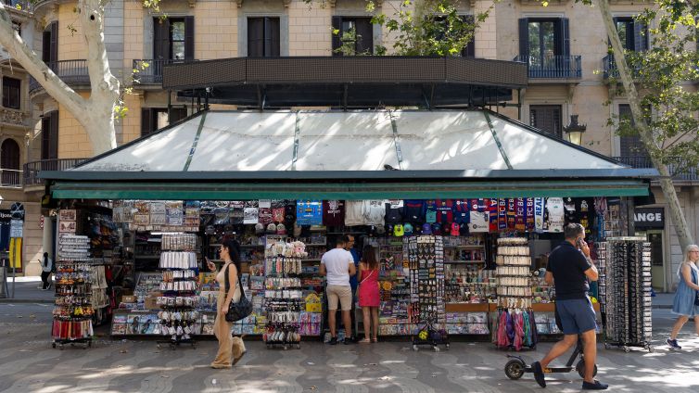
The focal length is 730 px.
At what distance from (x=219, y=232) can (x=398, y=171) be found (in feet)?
14.0

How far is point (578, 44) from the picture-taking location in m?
28.8

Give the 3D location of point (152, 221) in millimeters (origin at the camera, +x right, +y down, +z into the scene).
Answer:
(-3521, 456, 12992)

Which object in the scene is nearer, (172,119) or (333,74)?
(333,74)

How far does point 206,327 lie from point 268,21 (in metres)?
18.6

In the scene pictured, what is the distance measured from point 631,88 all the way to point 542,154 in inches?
216

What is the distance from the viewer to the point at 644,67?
19531mm

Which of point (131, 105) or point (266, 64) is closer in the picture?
point (266, 64)

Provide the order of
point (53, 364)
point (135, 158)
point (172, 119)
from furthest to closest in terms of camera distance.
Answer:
point (172, 119) → point (135, 158) → point (53, 364)

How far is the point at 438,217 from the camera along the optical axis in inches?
557

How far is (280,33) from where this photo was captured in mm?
28406

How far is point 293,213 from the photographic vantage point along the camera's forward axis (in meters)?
14.0

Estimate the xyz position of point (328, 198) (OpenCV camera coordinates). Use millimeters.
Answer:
(-331, 37, 11547)

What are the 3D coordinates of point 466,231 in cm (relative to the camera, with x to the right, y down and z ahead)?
(234, 69, 1450)

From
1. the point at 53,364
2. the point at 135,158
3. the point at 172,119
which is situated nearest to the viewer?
the point at 53,364

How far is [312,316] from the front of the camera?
1224cm

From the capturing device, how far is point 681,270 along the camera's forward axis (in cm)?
1167

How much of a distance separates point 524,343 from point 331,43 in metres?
19.4

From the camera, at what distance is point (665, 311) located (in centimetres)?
2048

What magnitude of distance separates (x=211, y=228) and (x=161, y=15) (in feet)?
51.5

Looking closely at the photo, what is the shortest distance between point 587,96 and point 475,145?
17.7 metres

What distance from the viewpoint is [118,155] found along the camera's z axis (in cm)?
1243

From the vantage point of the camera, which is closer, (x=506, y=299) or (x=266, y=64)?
(x=506, y=299)
